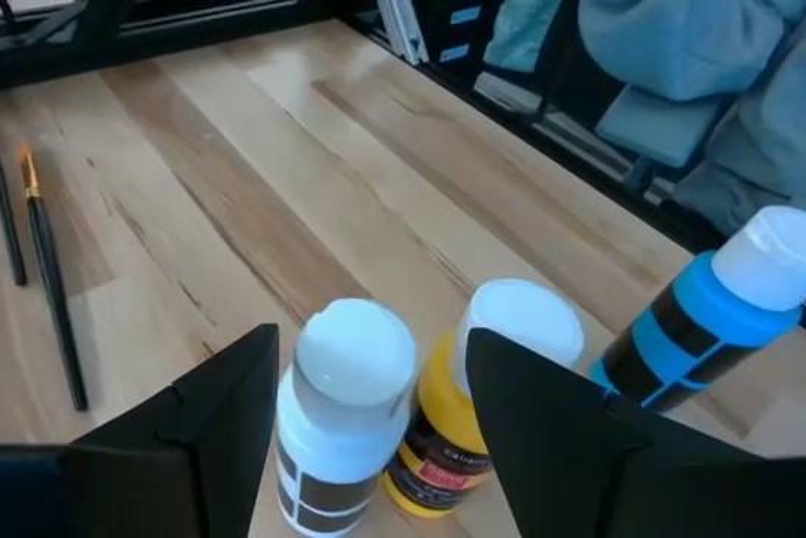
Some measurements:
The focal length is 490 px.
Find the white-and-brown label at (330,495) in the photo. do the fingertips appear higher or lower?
Higher.

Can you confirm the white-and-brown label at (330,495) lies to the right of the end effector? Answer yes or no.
No.

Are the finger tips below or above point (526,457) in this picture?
Above.

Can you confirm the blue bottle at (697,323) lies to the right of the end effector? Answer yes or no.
Yes.

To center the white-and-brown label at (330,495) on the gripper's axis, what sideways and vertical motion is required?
1.1 cm to the left, 4.5 cm down.

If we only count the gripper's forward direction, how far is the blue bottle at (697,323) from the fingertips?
5.2 cm.

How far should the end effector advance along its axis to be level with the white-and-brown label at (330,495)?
0.5 cm.

